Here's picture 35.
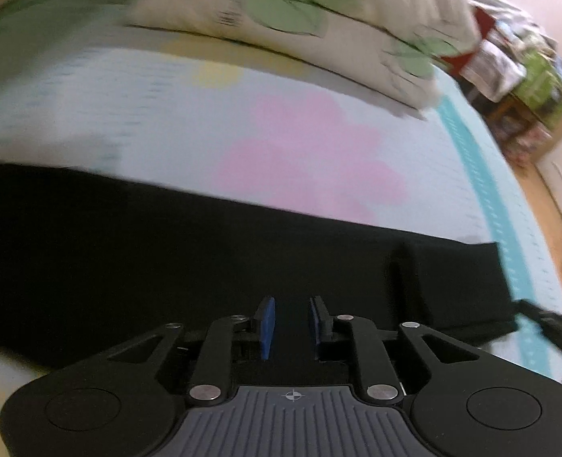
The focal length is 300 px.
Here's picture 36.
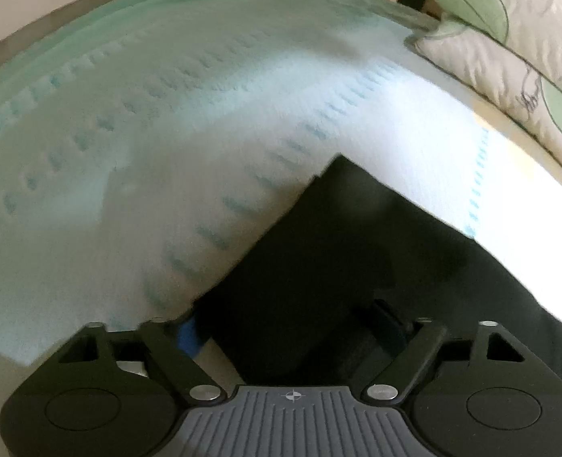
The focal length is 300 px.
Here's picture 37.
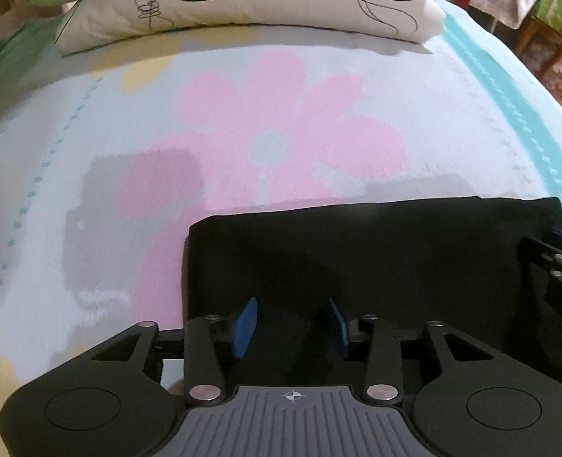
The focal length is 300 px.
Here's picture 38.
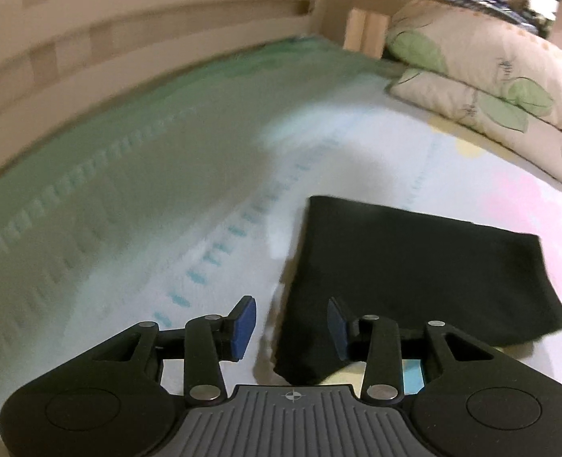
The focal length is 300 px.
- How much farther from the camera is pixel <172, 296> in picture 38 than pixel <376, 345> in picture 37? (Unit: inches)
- 7 in
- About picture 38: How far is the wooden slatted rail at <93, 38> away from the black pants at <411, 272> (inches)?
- ~23 in
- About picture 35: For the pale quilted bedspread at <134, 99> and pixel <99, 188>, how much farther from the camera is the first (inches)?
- ~3 in
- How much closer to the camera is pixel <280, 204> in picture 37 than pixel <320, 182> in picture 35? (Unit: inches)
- 4 in
